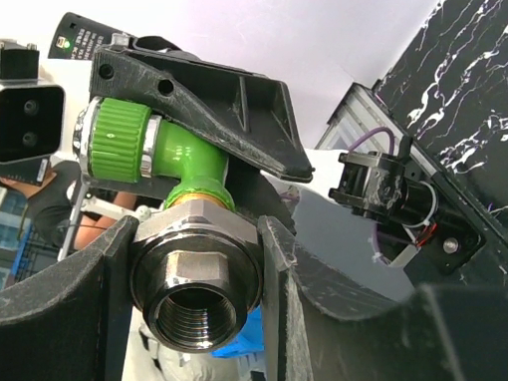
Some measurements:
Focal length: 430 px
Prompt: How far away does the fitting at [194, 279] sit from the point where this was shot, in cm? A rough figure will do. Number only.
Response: 11

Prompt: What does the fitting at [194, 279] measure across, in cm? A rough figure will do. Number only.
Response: 4

